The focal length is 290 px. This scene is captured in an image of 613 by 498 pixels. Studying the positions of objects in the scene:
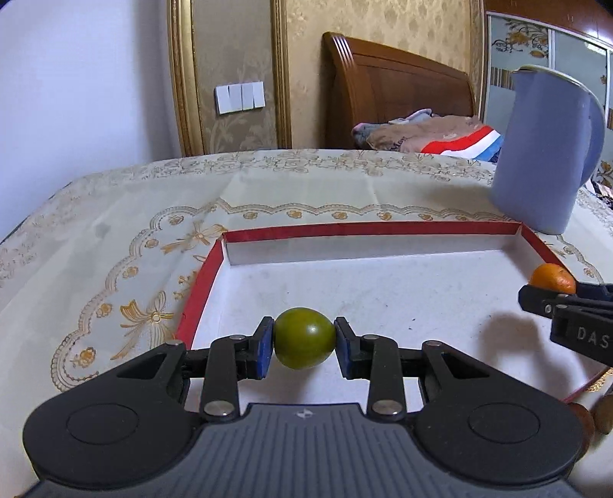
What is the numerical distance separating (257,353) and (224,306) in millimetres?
122

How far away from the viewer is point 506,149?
12.82 inches

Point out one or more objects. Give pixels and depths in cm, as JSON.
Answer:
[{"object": "cream patterned tablecloth", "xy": [115, 230], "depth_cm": 31.8}, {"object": "green tomato", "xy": [305, 337], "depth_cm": 13.0}, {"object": "red tray", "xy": [203, 291], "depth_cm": 19.3}]

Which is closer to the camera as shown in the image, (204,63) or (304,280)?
(304,280)

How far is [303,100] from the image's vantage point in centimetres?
100.4

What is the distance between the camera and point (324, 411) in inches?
2.35

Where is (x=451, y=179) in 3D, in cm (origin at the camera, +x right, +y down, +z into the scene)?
(25.5, -13.1, 43.6)

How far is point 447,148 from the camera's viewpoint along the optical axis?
3.142ft

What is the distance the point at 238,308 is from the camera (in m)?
0.21

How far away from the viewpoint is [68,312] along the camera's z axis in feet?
0.66

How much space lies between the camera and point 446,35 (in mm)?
1470

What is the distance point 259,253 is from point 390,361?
18.0 cm

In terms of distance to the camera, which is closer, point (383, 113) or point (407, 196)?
point (407, 196)

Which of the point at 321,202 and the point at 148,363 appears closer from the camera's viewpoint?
the point at 148,363

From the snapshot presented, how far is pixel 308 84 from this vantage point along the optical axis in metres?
0.99

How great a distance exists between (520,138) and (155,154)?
0.93 meters

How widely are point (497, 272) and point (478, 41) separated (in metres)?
2.98

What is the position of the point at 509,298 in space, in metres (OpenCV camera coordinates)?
(0.184, 0.039, 0.206)
